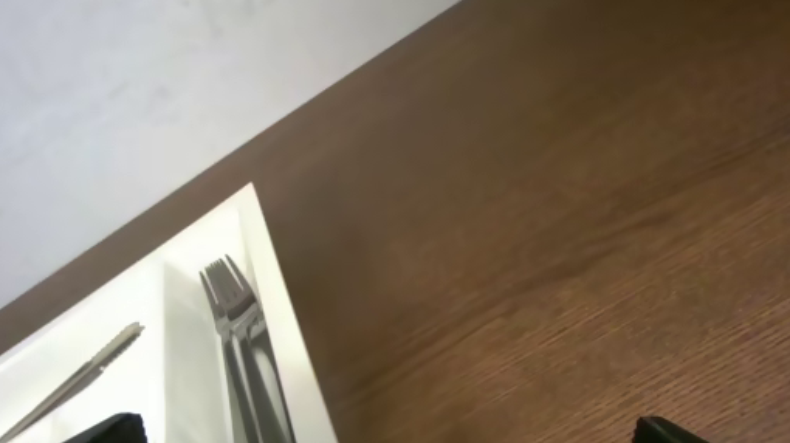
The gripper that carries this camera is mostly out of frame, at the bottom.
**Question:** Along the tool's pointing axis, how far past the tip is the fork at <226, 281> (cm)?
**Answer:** 26.2 cm

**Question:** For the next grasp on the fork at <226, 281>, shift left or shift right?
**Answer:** Left

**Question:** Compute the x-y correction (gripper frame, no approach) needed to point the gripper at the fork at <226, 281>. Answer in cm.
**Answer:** Left by 11.8 cm, down by 10.3 cm

